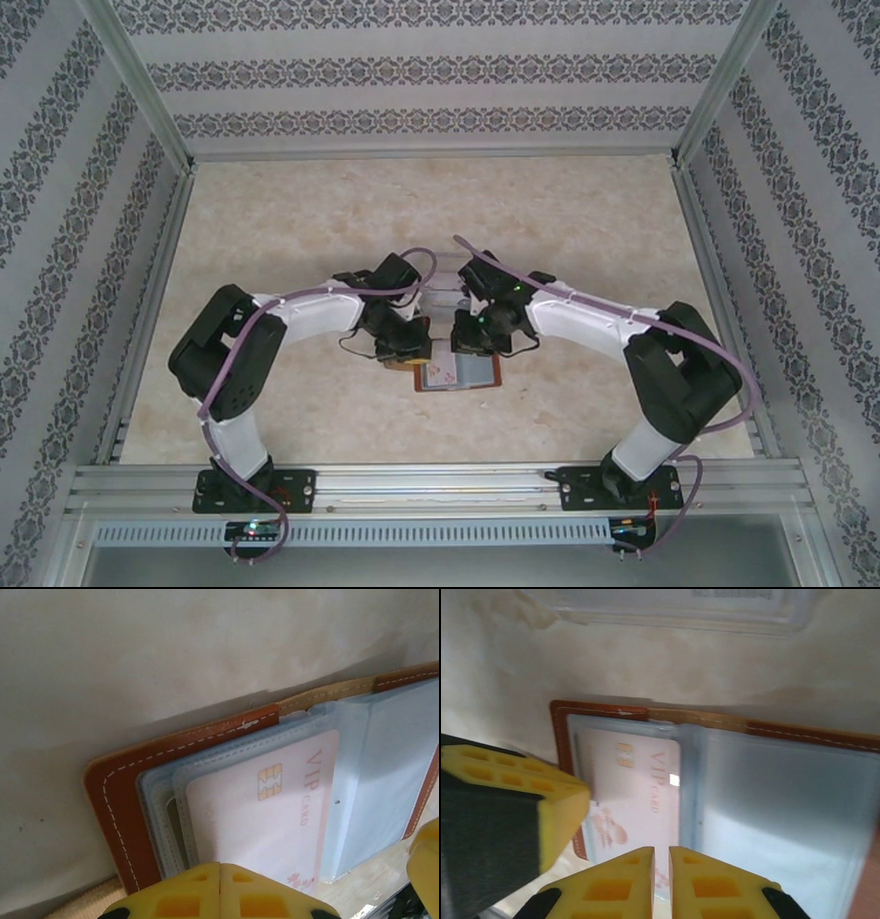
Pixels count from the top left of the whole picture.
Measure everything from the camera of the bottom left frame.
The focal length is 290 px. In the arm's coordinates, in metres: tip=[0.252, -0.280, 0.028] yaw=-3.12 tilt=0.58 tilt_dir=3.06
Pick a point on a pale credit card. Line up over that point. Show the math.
Pale credit card: at (260, 813)
Going straight down, the gripper lands at: (198, 850)
Error right in the image ≈ 0.015 m
Error up in the image ≈ 0.019 m
Image right, in the arm's axes = (cos(yaw), sin(yaw)) = (cos(-3.12), sin(-3.12)) = (-1.000, -0.022)
Image up, in the arm's axes = (-sin(yaw), cos(yaw)) = (0.022, -1.000)
Move = error right × image right + error up × image up = 0.015 × (-1.000, -0.022) + 0.019 × (0.022, -1.000) = (-0.015, -0.019) m
New position = tip + move = (0.252, -0.280) + (-0.015, -0.019) = (0.237, -0.299) m
Length of the move = √((-0.015)² + (-0.019)²) = 0.024 m
Already lined up (within 0.02 m)? 0.024 ≥ 0.02, so no
